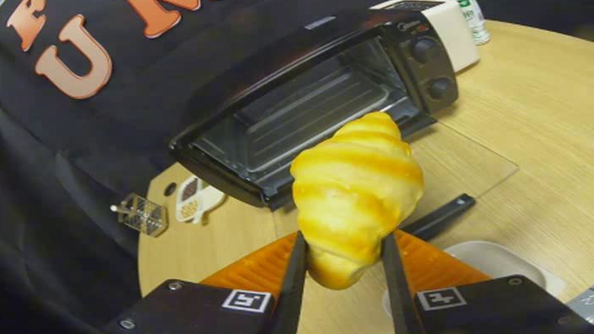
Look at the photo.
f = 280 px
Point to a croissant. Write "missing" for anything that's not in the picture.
column 354, row 198

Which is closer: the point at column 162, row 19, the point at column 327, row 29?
the point at column 327, row 29

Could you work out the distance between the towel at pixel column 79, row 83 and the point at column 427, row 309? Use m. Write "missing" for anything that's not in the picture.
missing

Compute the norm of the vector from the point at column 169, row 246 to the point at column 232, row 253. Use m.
0.215 m

